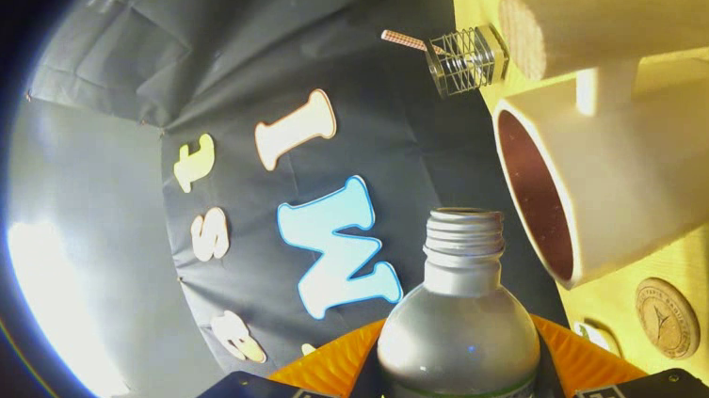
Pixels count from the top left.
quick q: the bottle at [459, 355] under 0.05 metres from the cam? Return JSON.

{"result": false}

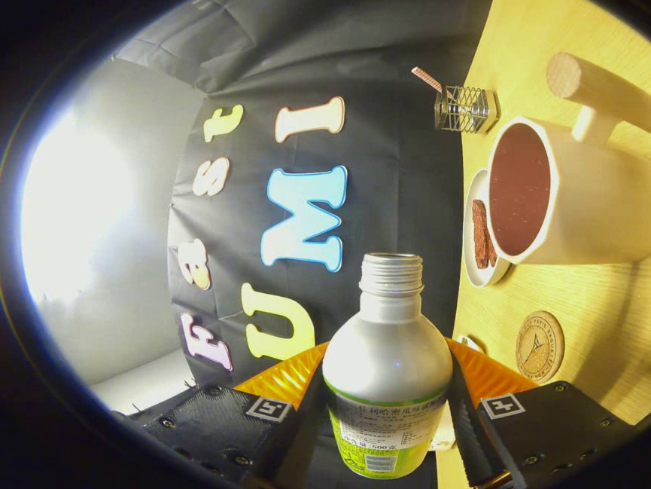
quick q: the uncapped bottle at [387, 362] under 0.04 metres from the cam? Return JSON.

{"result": false}

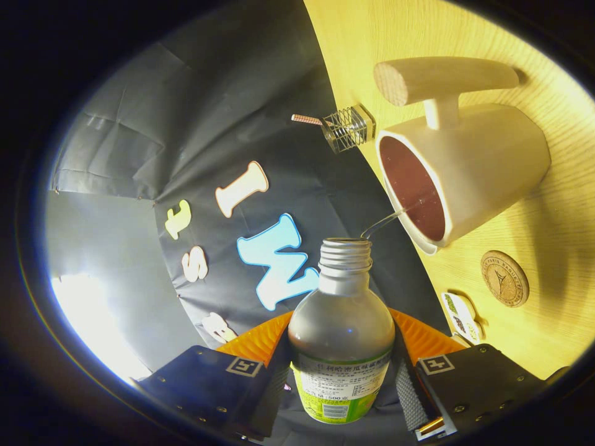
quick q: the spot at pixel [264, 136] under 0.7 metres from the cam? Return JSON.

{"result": false}

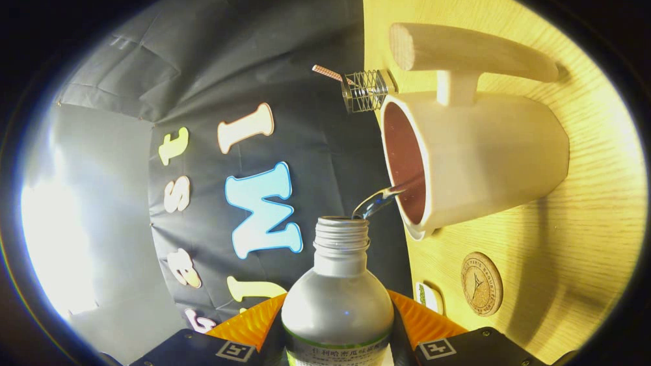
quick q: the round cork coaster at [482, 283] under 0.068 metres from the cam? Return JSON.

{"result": false}

